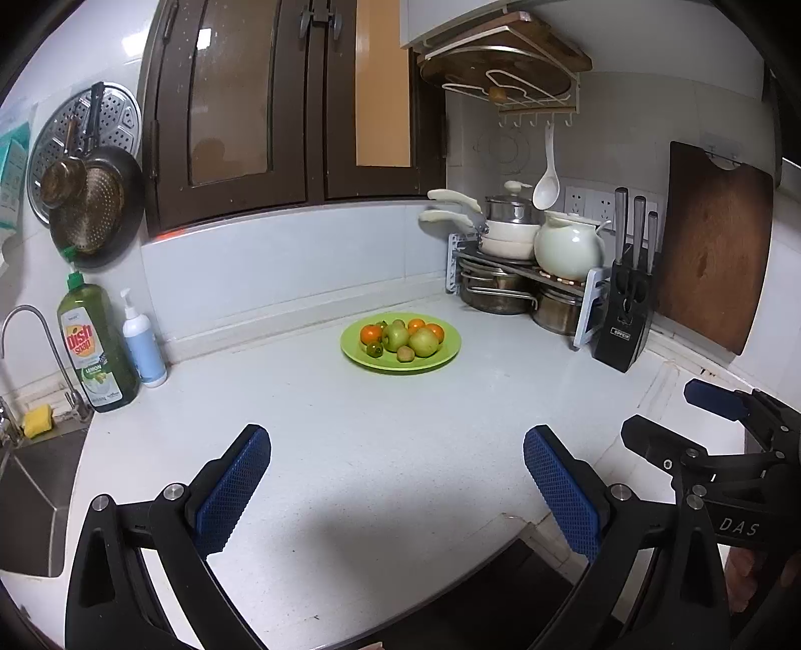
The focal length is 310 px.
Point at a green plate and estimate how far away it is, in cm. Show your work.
Position in the image: (351, 346)
Endpoints: (340, 342), (461, 342)
Span in the image = 461 - 340 = 121 px
Real span ≈ 22.1 cm
Depth = focal length * real span / span in the image = 310 * 22.1 / 121 = 56.6 cm
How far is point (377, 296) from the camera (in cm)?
73.0
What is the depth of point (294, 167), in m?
0.57
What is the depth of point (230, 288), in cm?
54.7
